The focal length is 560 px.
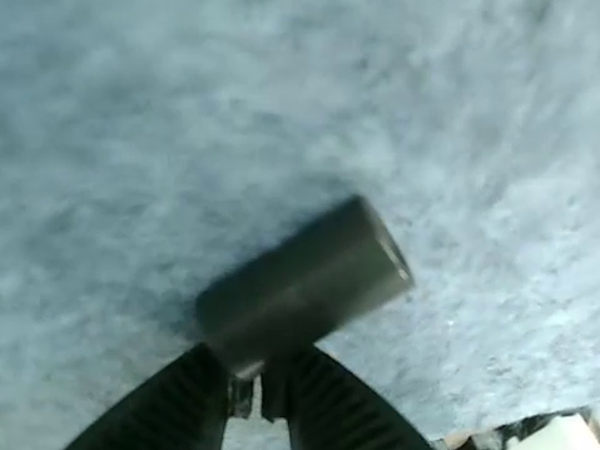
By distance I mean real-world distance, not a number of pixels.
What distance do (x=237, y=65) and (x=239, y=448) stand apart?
0.104m

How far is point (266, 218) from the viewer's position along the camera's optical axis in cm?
9.6

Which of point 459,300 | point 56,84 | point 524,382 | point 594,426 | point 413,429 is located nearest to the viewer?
point 56,84

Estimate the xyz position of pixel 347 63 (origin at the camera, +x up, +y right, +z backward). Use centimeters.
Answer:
(2.3, 0.7, -8.1)

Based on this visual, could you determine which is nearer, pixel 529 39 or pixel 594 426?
pixel 529 39

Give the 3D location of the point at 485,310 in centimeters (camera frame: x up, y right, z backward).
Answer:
(-2.0, 4.3, -13.1)

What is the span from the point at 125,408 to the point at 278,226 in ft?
0.130

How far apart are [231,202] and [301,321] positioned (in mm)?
26

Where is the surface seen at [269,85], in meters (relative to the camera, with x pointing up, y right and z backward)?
(0.020, -0.004, -0.080)

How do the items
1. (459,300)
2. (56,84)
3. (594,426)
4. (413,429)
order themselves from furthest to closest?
(594,426) → (459,300) → (413,429) → (56,84)

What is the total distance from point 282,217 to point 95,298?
0.036 metres

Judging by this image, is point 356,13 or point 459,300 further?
point 459,300

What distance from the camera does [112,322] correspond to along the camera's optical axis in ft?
0.340

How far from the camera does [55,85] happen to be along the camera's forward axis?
7.3cm

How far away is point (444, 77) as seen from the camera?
86 millimetres

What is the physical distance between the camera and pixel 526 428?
0.178 metres

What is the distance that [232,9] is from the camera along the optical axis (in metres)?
0.072

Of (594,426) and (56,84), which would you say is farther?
(594,426)

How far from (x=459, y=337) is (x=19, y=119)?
0.105 metres

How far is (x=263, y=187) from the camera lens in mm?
91

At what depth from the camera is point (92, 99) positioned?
7.5 centimetres

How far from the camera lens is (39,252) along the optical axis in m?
0.089
